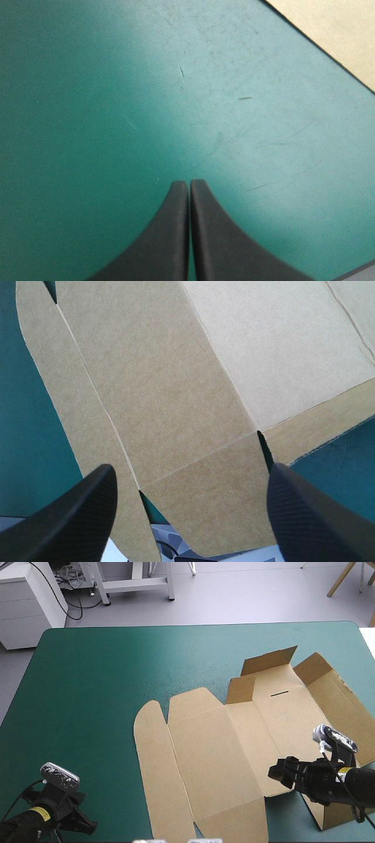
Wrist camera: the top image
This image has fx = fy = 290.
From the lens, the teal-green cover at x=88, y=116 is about 0.22m away.
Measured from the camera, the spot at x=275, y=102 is 0.21m away.
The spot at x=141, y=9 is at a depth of 0.24m.
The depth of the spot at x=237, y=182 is 0.20m.
